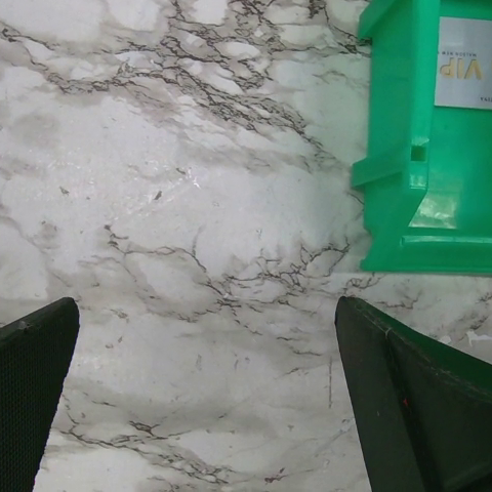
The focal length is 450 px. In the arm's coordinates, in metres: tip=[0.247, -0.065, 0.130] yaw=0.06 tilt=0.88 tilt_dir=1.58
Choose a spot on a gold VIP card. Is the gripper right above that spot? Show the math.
Gold VIP card: at (479, 43)
Going straight down, the gripper lands at: (202, 283)
Error right in the picture ≈ 0.170 m
Error up in the picture ≈ 0.146 m
Picture right, in the arm's axes = (cos(yaw), sin(yaw)) = (cos(0.06), sin(0.06)) = (0.998, 0.060)
Picture up, in the arm's axes = (-sin(yaw), cos(yaw)) = (-0.060, 0.998)
Move = error right × picture right + error up × picture up = 0.170 × (0.998, 0.060) + 0.146 × (-0.060, 0.998) = (0.161, 0.156) m
New position = tip + move = (0.247, -0.065) + (0.161, 0.156) = (0.408, 0.091) m
Distance to move = √(0.161² + 0.156²) = 0.224 m
Lined up (within 0.02 m)? 0.224 ≥ 0.02, so no
